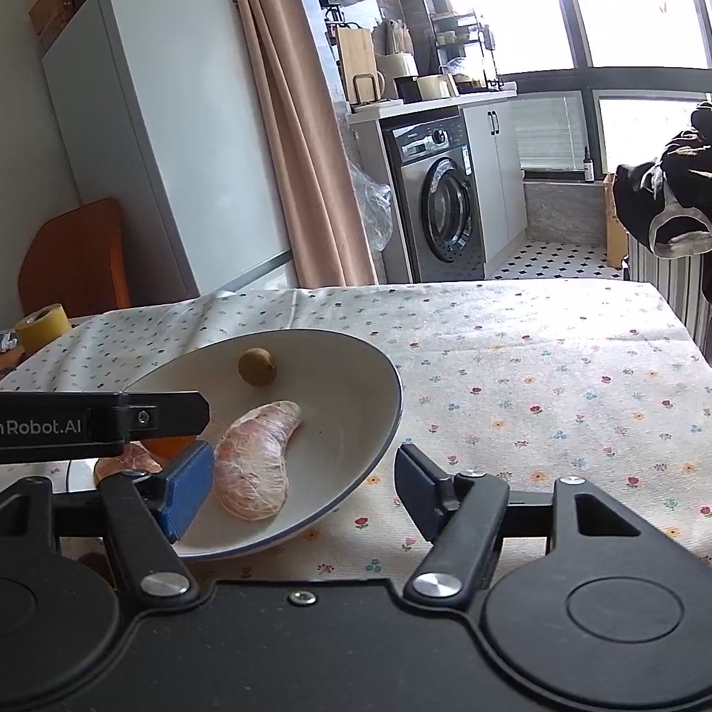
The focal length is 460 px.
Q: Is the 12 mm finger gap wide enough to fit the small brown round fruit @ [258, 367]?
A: no
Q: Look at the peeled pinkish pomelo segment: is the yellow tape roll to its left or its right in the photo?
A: left
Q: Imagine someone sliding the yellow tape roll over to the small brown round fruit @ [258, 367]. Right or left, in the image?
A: right
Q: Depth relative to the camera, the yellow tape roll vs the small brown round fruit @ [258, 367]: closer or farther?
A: farther
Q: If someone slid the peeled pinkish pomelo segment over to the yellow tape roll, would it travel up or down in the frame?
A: up
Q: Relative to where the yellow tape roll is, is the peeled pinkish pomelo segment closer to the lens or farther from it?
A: closer
